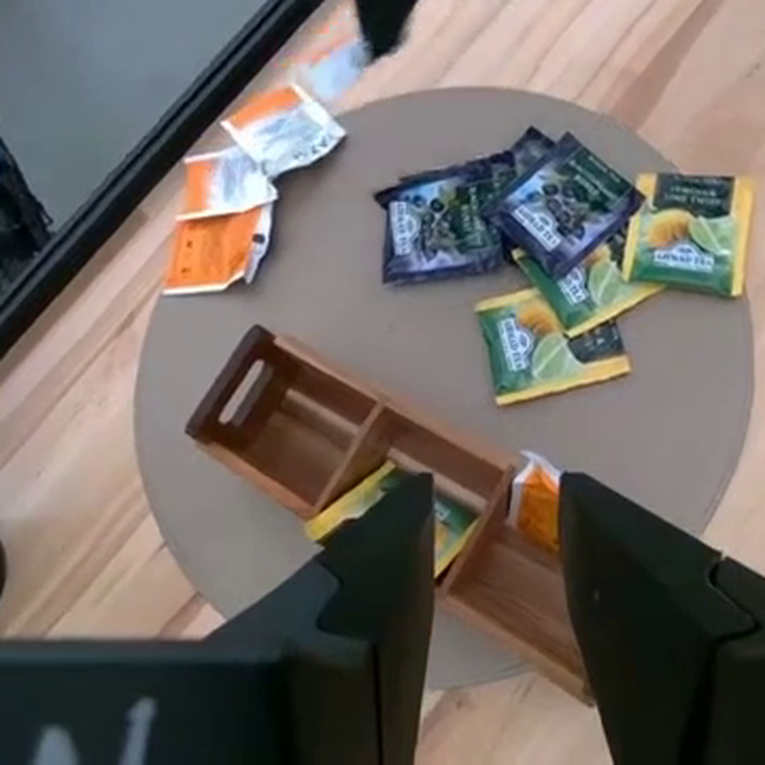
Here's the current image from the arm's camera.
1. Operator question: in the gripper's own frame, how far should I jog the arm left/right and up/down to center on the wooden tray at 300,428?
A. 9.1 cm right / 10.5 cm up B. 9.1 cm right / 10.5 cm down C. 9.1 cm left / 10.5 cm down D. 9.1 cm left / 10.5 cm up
C
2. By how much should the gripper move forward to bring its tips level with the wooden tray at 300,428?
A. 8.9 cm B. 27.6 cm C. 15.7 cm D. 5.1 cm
B
